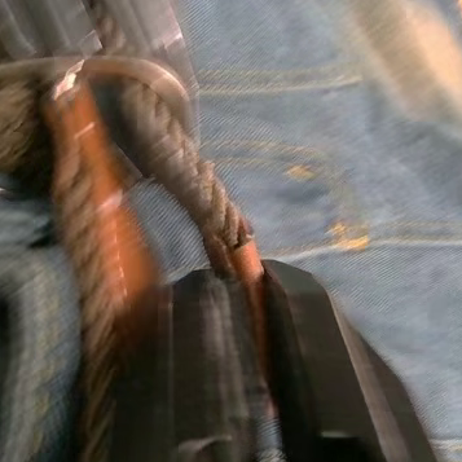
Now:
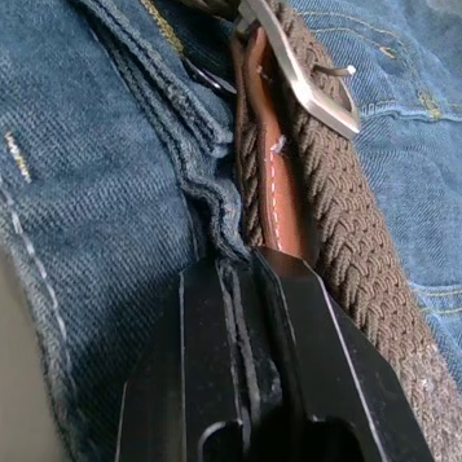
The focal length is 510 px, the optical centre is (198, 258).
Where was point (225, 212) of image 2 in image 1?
moved
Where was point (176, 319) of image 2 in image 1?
on the gripper
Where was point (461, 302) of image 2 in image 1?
out of view
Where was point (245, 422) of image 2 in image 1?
on the gripper
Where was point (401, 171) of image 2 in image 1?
hidden
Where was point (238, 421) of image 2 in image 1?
on the gripper
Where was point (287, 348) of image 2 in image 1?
on the gripper
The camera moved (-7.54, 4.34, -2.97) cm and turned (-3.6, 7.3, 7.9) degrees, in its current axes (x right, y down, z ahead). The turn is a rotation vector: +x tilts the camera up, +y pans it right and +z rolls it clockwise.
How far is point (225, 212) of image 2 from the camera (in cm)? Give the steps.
In image 1: it moved, so can't triangulate
Depth by eye ≈ 9.7 cm
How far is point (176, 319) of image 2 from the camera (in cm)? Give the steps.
In image 1: it moves with the camera, so can't triangulate
Depth by eye ≈ 7.0 cm
